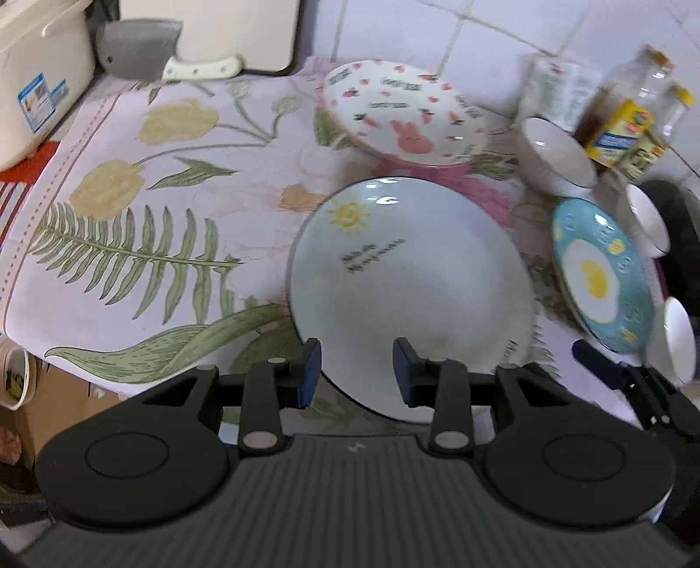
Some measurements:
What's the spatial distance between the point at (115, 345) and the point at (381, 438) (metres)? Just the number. 0.241
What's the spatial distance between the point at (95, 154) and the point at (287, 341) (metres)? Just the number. 0.309
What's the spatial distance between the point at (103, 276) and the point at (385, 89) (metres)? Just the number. 0.388
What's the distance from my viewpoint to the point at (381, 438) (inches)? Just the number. 2.4
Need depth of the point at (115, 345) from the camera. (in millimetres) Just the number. 204
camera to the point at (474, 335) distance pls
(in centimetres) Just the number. 24.6
